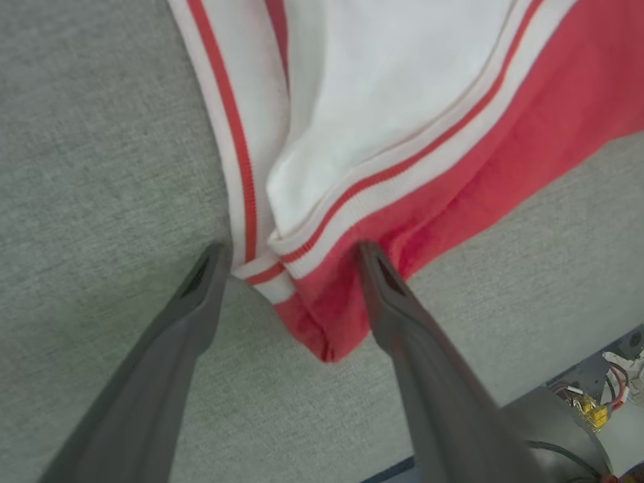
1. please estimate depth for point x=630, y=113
12.8 centimetres
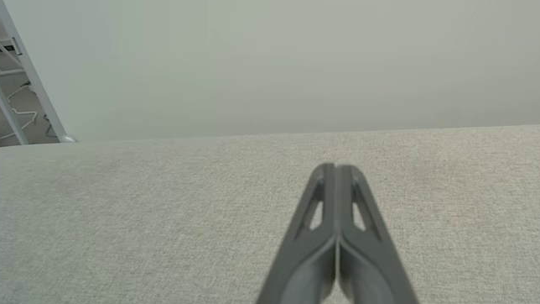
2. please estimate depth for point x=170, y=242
33.6 centimetres
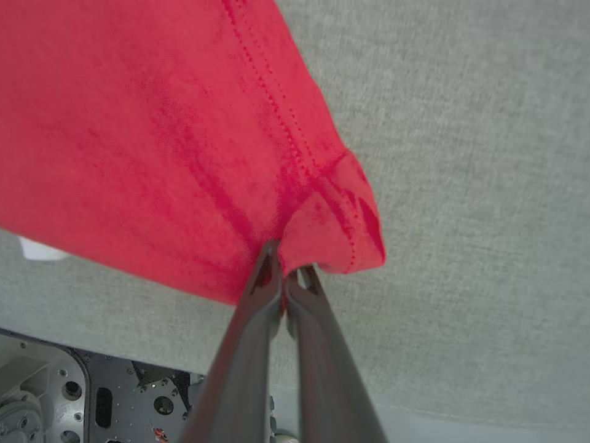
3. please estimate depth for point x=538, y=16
10.5 centimetres
